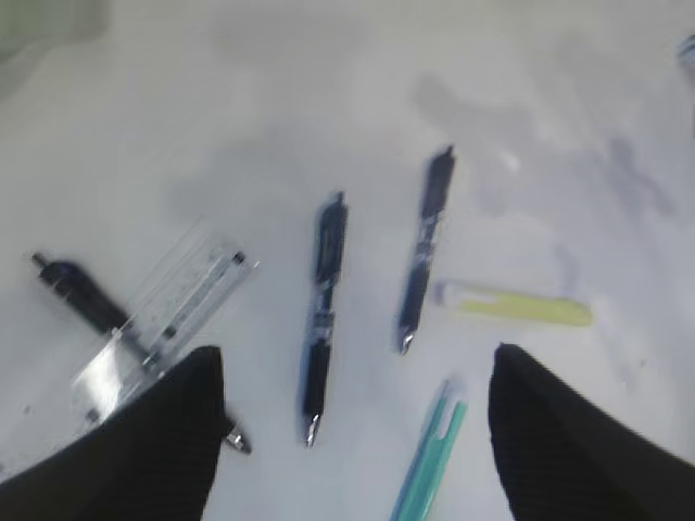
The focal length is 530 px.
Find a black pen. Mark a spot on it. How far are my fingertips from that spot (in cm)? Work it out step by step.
Where the fingertips would meet: pixel (358, 383), depth: about 12.0 cm
Black pen: pixel (333, 217), depth: about 32.9 cm
Forward = object depth - fingertip depth = 32.9 - 12.0 = 20.9 cm
Right of the fingertips: about -1.1 cm
Down from the fingertips: about -4.7 cm
Distance = sqrt(forward^2 + right^2 + down^2) = sqrt(20.9^2 + (-1.1)^2 + (-4.7)^2) = 21.5 cm
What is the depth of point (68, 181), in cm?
28.6
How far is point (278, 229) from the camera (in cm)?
32.2
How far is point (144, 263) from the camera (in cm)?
29.0
